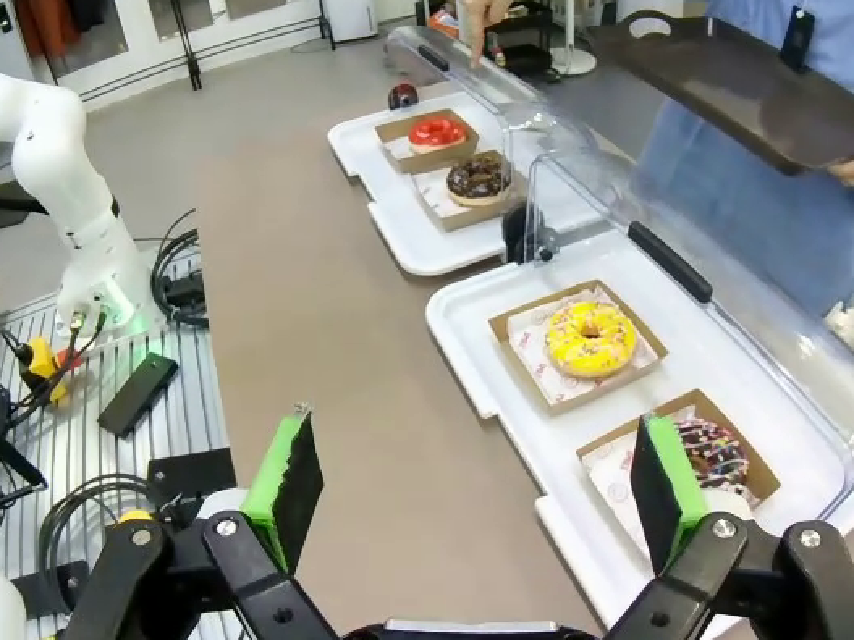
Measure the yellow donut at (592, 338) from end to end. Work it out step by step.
Actual span ≈ 9.0 cm
Opposite edges: (547, 340), (634, 340)
Span in the image = 634 − 547 = 87 px
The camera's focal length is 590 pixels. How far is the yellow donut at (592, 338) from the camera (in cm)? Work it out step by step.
Depth = focal length × actual span / span in the image = 590 × 9.0 / 87 = 61.0 cm
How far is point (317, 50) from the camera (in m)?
4.105
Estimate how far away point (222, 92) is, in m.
3.706
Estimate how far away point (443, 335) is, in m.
0.611
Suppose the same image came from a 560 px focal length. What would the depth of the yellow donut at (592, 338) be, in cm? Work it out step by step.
Depth = focal length × actual span / span in the image = 560 × 9.0 / 87 = 57.9 cm
